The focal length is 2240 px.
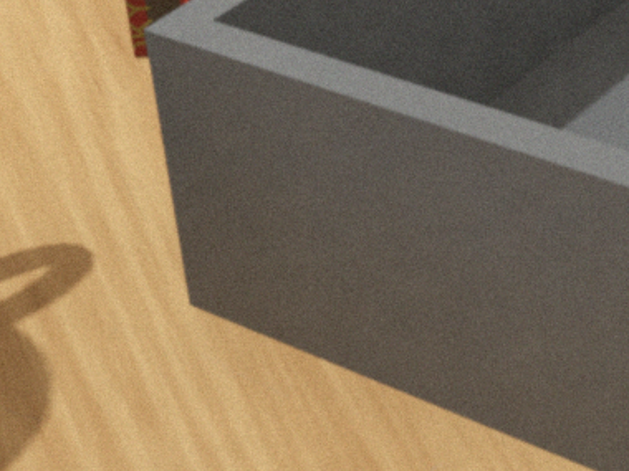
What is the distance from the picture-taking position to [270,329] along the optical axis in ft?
1.705

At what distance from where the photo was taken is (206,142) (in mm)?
500

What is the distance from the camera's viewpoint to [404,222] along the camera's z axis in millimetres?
470

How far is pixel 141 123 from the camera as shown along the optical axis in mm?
610

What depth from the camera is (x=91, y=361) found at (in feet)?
1.710

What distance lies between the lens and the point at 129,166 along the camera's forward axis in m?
0.592

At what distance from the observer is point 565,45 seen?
615 mm

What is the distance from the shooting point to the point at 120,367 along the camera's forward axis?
51.8cm

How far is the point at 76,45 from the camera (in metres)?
0.651
